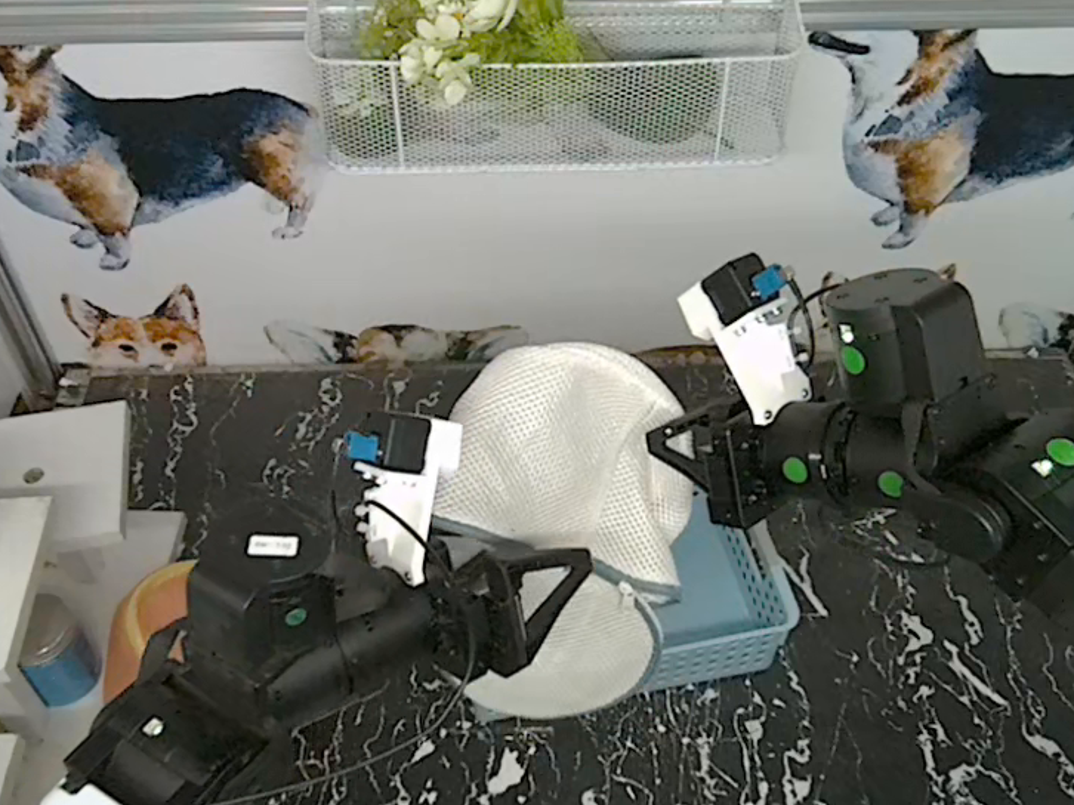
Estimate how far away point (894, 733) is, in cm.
95.3
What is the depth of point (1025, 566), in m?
0.509
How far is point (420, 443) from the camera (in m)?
0.599
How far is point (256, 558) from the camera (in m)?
0.514
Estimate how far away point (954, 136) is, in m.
1.077
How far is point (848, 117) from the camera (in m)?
1.060
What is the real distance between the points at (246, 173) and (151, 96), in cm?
11.1
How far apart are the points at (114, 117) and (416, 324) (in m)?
0.375
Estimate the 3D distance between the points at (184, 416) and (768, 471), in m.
0.769
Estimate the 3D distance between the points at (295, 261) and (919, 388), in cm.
77.9
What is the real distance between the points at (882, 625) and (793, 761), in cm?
17.1
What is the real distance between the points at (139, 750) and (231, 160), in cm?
71.4
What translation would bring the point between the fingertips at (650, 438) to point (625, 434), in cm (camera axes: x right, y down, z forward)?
-1.8, -0.3, -1.4
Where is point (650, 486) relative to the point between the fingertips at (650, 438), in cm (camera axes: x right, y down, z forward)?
0.1, 3.1, 0.8
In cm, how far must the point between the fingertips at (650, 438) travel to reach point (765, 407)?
11.1
